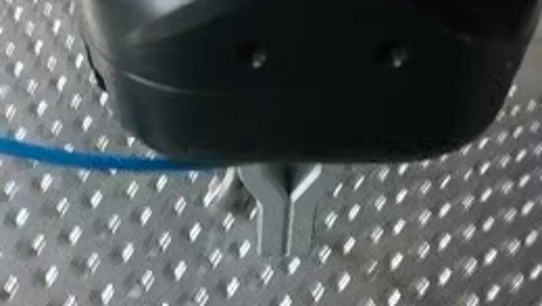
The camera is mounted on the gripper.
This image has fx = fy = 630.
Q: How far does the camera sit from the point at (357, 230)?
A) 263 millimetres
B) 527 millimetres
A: A)
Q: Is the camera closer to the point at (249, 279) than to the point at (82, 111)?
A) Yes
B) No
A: A)
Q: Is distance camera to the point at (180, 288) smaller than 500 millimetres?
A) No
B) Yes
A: B)
